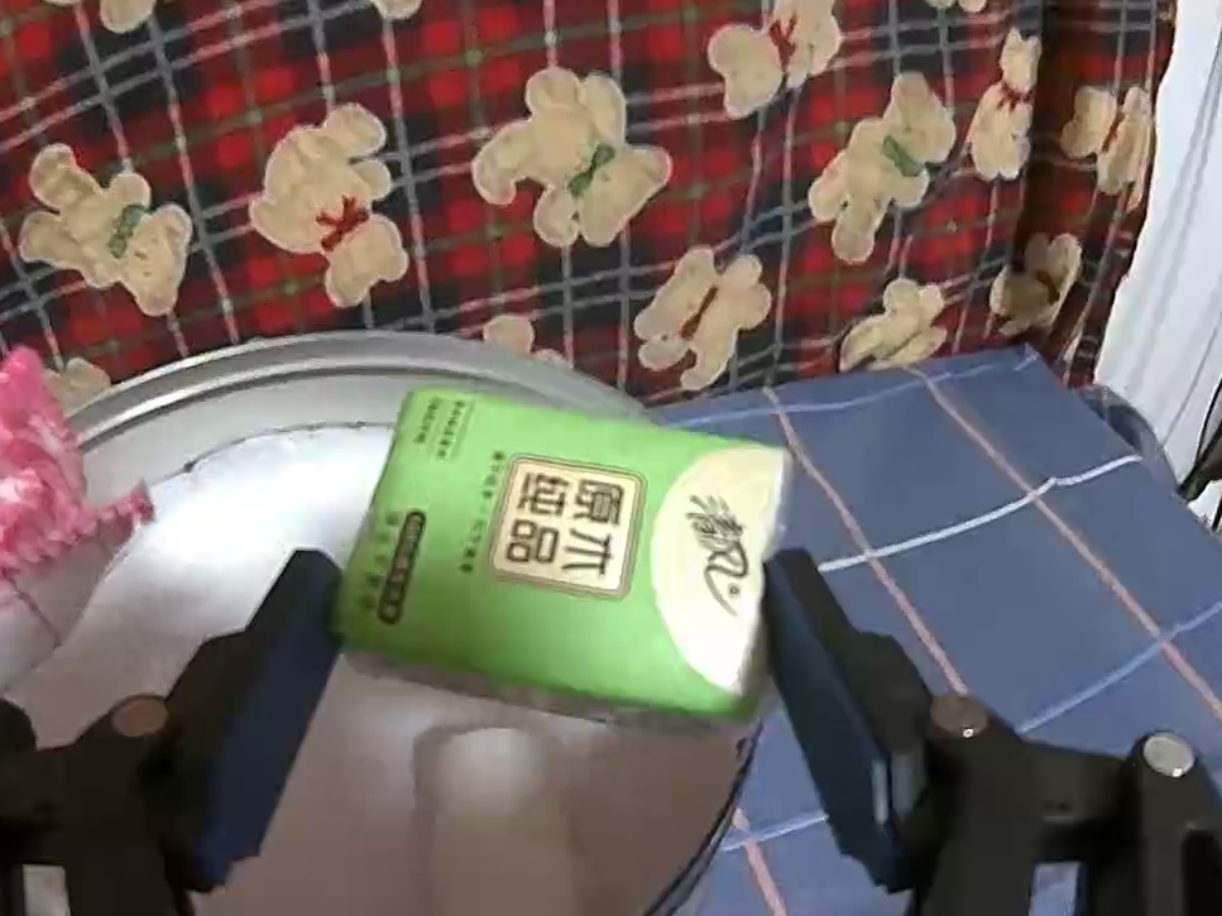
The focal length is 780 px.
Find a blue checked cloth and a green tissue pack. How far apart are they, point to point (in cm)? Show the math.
Blue checked cloth: pixel (972, 508), depth ≈ 29.2 cm
Green tissue pack: pixel (537, 554), depth ≈ 11.4 cm
Offset in the image plane ≈ 18.7 cm
Depth offset = 29.2 − 11.4 = 17.8 cm
Distance = √(offset in the image plane² + depth offset²) = √(18.7² + 17.8²) = 25.8 cm
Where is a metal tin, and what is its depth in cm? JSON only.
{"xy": [172, 417], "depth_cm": 29.1}
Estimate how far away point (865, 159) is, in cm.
32.2
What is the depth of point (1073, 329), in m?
0.362
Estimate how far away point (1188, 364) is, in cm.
47.8
